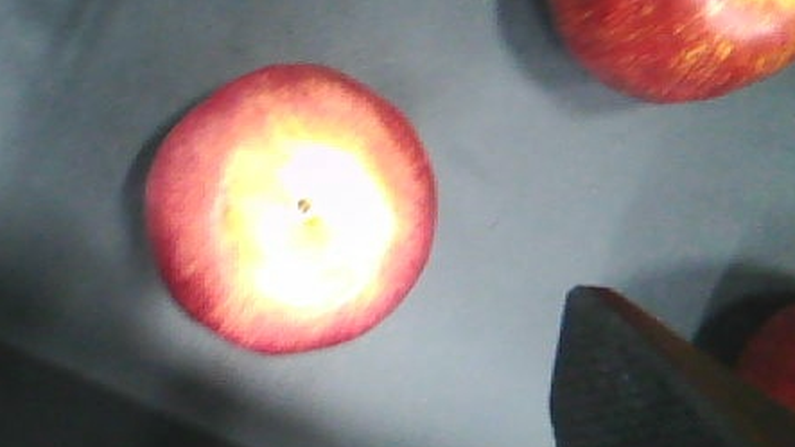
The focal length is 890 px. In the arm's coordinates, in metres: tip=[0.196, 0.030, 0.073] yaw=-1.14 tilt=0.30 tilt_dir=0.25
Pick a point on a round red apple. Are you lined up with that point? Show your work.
Round red apple: pixel (289, 200)
Going straight down, the gripper lands at: (254, 209)
Offset right in the image ≈ 0.009 m
Offset up in the image ≈ 0.003 m
Image right, in the arm's axes = (cos(yaw), sin(yaw)) = (cos(-1.14), sin(-1.14)) = (0.418, -0.909)
Image up, in the arm's axes = (-sin(yaw), cos(yaw)) = (0.909, 0.418)
Move = offset right * image right + offset up * image up = 0.009 * (0.418, -0.909) + 0.003 * (0.909, 0.418) = (0.006, -0.007) m
Goal = tip + move = (0.196, 0.030) + (0.006, -0.007) = (0.202, 0.023) m
Distance to move = sqrt(0.006^2 + (-0.007)^2) = 0.009 m
Lined up (within 0.02 m)? 0.009 < 0.02, so yes
